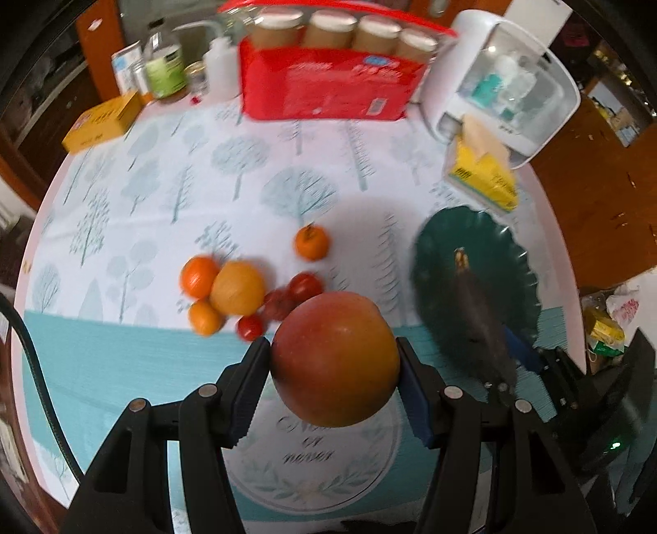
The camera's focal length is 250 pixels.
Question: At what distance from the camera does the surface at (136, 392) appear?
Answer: Around 20.1cm

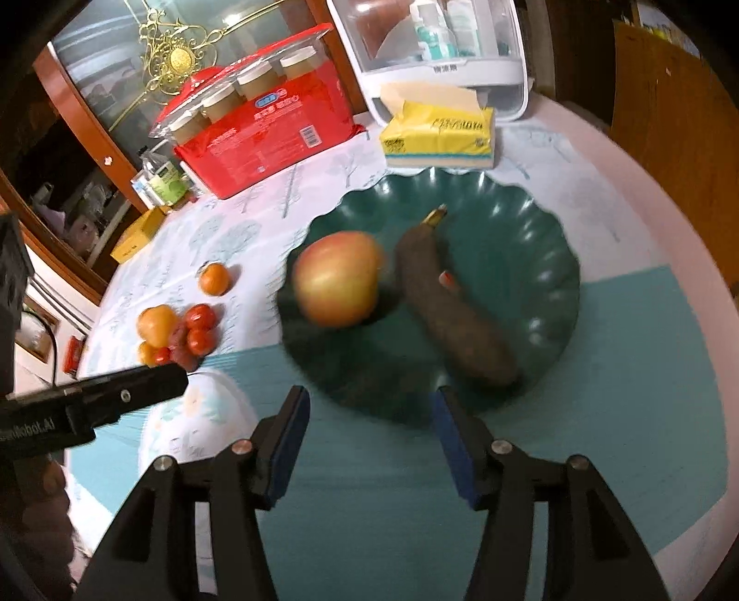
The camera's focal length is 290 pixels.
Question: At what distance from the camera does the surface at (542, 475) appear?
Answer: Around 6.2cm

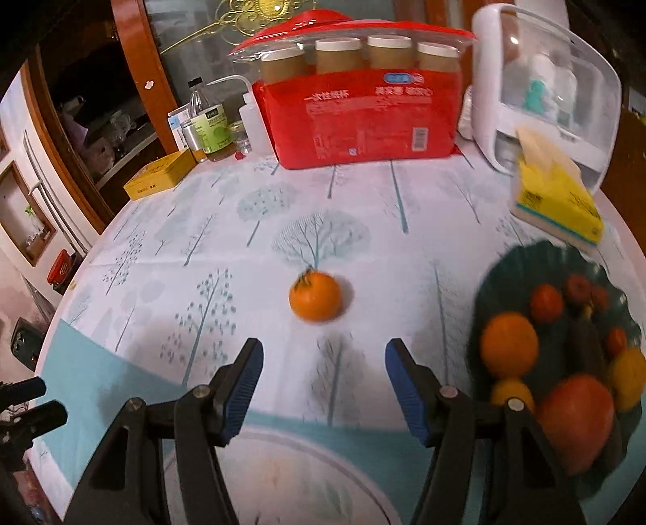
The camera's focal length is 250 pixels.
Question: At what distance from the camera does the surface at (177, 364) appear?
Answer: Around 18.6cm

